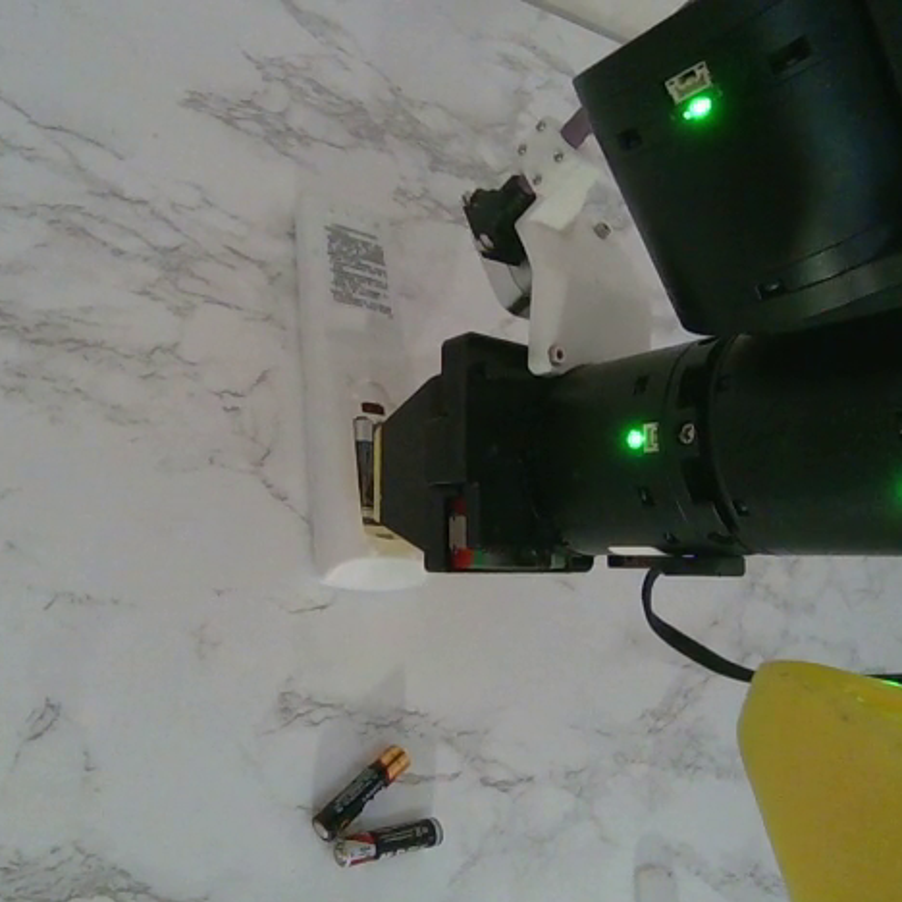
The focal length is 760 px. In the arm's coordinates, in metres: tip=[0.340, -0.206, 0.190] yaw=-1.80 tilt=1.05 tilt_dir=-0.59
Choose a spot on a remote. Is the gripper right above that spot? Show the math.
Remote: pixel (345, 367)
Going straight down, the gripper lands at: (60, 751)
Offset right in the picture ≈ 0.085 m
Offset up in the picture ≈ 0.155 m
Picture right, in the arm's axes = (cos(yaw), sin(yaw)) = (cos(-1.80), sin(-1.80)) = (-0.227, -0.974)
Picture up, in the arm's axes = (-sin(yaw), cos(yaw)) = (0.974, -0.227)
Move = offset right × picture right + offset up × picture up = 0.085 × (-0.227, -0.974) + 0.155 × (0.974, -0.227) = (0.132, -0.118) m
New position = tip + move = (0.340, -0.206) + (0.132, -0.118) = (0.472, -0.324) m
Distance to move = √(0.132² + (-0.118)²) = 0.177 m
Lined up (within 0.02 m)? 0.177 ≥ 0.02, so no
